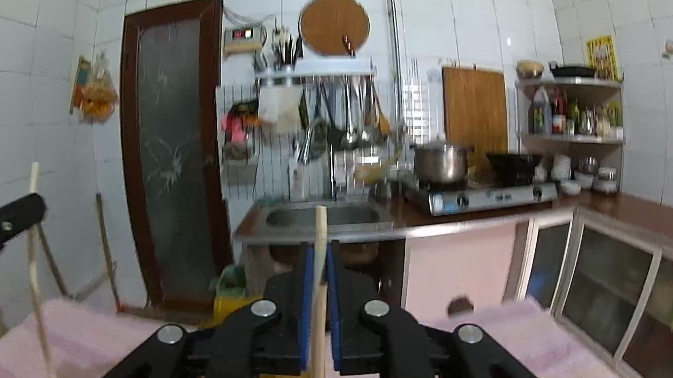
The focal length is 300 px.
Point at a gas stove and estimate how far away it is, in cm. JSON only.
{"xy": [441, 203], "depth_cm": 109.7}
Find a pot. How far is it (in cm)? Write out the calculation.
Position in the image: (441, 163)
Edges: (437, 183), (443, 140)
Apparent size = √((443 - 437)² + (183 - 140)²) = 43 px
Physical size ≈ 17.9 cm
Depth = focal length × physical size / apparent size = 300 × 17.9 / 43 = 124.9 cm
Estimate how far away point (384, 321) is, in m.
0.073
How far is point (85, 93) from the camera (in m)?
1.325
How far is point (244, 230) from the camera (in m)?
1.077
